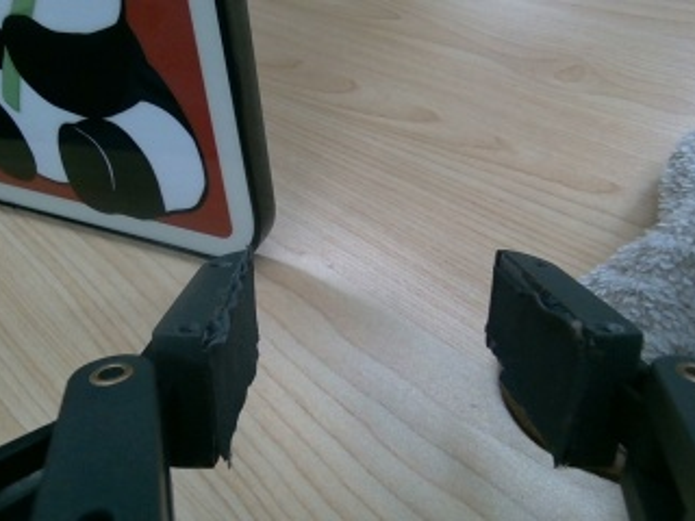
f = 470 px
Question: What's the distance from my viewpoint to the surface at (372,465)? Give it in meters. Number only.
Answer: 0.144

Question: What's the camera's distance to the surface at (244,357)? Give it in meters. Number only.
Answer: 0.083

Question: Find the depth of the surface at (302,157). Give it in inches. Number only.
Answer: 8.8

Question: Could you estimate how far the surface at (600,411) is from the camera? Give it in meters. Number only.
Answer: 0.073

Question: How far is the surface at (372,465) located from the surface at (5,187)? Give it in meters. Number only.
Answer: 0.212

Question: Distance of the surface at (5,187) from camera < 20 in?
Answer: yes

